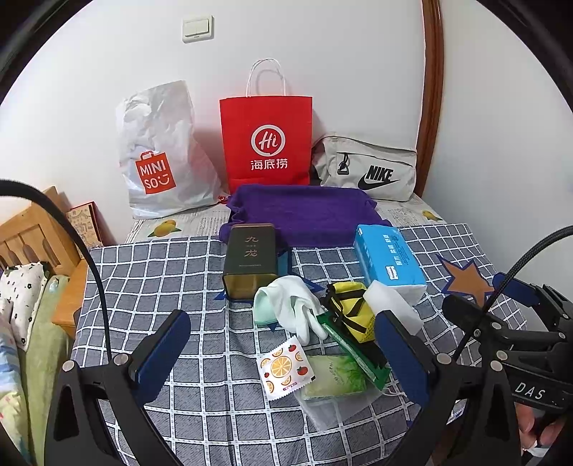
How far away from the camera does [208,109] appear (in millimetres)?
520

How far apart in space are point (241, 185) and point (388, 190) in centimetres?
42.3

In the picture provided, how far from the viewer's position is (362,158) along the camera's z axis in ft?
1.801

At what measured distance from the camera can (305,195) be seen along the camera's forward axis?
57.1 centimetres

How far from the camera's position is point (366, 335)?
0.782ft

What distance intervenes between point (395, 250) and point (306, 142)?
13.98 inches

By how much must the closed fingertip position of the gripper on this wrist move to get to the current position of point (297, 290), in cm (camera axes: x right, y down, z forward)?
(1.9, 1.9, 15.0)

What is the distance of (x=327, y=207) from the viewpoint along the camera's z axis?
549mm

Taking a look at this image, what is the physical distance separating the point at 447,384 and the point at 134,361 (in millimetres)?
112

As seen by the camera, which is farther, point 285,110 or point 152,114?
point 285,110

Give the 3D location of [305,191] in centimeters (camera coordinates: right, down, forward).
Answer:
(6.1, -15.2, 56.9)

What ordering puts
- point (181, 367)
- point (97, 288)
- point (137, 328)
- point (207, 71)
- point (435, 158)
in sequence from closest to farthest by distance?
1. point (181, 367)
2. point (137, 328)
3. point (97, 288)
4. point (207, 71)
5. point (435, 158)

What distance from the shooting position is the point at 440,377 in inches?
2.06

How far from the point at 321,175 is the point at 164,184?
42.9 cm

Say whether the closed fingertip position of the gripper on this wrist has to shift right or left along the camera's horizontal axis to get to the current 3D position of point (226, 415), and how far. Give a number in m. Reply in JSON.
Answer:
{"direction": "left", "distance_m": 0.065}

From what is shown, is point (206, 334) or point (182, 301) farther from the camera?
point (182, 301)

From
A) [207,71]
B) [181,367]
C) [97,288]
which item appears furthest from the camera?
[207,71]

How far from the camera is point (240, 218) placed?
46.3cm

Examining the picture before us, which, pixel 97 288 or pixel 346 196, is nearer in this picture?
pixel 97 288

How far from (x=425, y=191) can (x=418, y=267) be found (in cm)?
63.6

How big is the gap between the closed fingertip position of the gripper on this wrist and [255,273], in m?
0.168

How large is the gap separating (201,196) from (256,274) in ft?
1.038

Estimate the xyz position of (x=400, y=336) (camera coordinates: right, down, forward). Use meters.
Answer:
(0.051, 0.037, 0.080)

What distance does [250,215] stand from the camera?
499 millimetres

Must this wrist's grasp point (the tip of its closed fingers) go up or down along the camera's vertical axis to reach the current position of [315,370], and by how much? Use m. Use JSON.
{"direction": "down", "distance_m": 0.101}

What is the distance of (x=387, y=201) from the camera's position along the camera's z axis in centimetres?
60.6

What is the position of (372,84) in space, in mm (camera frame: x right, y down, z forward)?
(298, -544, 530)
